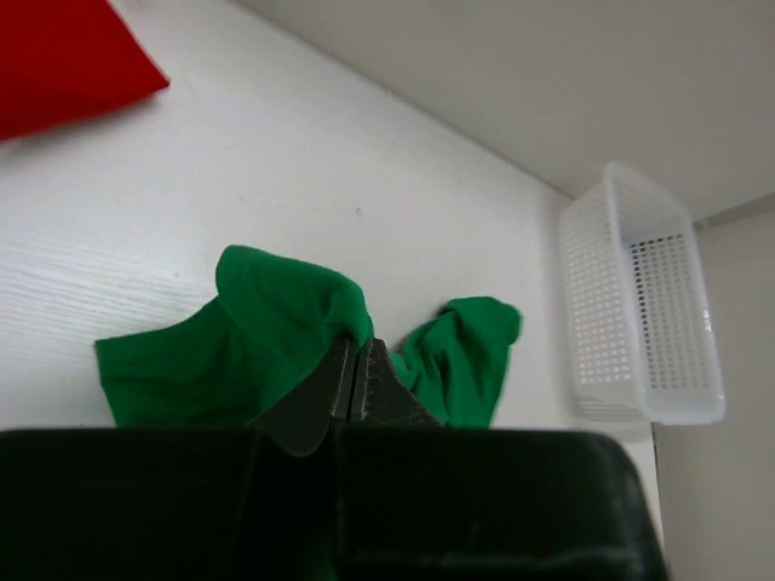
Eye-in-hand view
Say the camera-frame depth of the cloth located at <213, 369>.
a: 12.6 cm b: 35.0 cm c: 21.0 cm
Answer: b
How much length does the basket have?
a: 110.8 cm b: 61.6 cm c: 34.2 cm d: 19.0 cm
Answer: c
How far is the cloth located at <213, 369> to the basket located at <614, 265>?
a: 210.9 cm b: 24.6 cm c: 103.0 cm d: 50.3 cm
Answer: d
